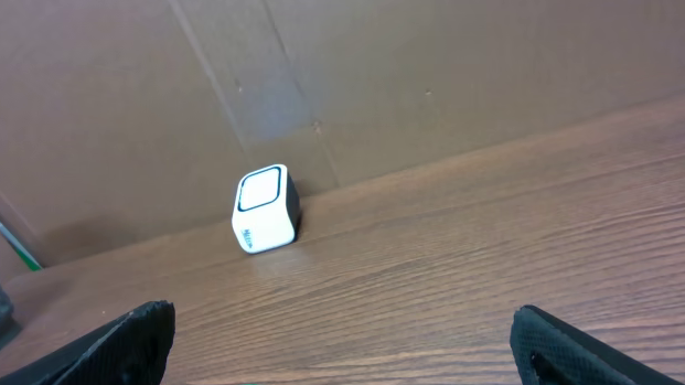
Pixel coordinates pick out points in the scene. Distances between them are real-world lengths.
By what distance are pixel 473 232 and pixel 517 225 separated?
47 mm

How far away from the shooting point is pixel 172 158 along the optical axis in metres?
0.690

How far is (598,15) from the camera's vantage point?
0.476 metres

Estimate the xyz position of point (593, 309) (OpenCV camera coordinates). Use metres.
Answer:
(0.195, 0.091, 0.276)

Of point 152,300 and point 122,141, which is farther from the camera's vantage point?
point 122,141

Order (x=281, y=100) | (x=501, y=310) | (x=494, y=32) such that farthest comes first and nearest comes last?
(x=281, y=100) → (x=494, y=32) → (x=501, y=310)

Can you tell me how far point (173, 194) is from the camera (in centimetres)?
73.2

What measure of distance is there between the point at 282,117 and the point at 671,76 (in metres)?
0.577

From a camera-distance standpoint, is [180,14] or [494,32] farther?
[180,14]

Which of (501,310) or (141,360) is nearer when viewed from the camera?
(141,360)

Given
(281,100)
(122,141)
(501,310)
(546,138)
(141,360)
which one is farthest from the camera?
(122,141)

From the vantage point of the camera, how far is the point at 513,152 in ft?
1.773

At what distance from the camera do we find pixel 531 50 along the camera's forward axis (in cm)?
50.9

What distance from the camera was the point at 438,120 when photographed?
57.7cm

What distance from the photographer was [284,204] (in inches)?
20.50

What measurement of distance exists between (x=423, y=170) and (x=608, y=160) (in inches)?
9.88

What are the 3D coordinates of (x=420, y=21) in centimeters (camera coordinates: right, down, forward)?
(11.3, -24.7, 51.3)

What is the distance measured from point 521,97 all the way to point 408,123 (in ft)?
0.566

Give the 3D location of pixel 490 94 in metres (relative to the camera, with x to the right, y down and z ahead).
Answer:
(0.227, -0.151, 0.546)

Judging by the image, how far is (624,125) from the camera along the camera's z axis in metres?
0.496

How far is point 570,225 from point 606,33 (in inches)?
12.11

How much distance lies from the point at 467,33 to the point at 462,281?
1.182 ft

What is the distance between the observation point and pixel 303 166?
652 millimetres
